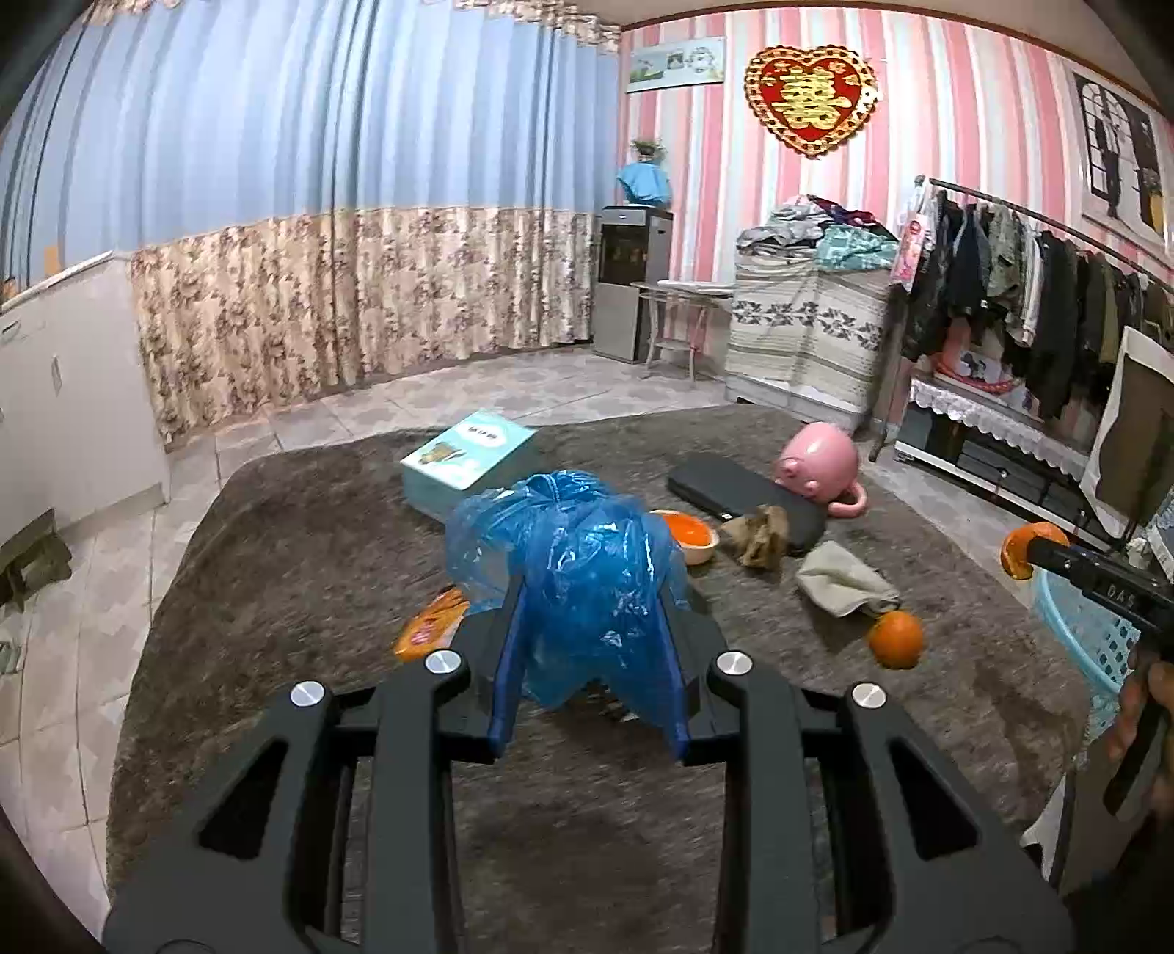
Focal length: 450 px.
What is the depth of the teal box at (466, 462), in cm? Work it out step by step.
Physical span ≈ 12.9 cm
Endpoints: (405, 495), (529, 429)
Span in the image = √((529 - 405)² + (495 - 429)²) = 140 px
Distance from the camera = focal length × physical span / span in the image = 450 × 12.9 / 140 = 41.5 cm
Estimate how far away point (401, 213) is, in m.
1.958
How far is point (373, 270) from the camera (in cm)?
198.9
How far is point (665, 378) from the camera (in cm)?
262.6
